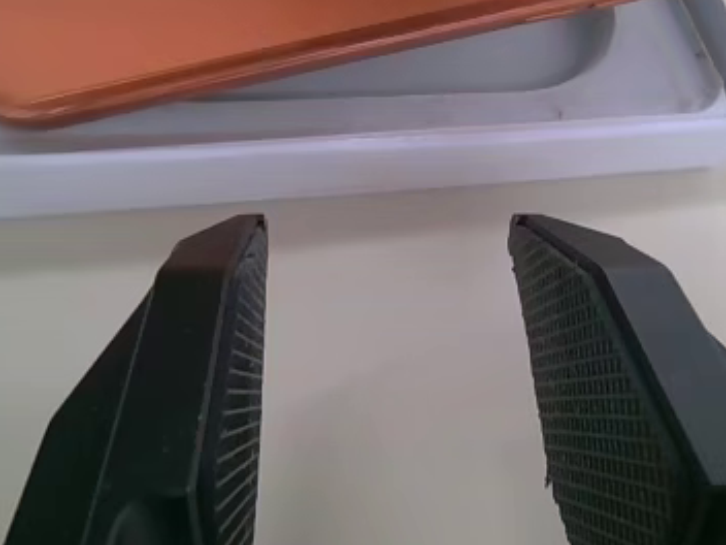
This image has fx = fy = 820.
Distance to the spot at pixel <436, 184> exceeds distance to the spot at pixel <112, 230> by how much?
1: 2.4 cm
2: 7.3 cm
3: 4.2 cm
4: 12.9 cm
1
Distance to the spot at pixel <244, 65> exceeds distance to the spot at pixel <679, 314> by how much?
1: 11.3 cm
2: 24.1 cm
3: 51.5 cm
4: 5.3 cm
4
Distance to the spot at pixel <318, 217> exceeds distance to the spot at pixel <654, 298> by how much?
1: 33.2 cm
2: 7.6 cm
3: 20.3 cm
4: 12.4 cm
2
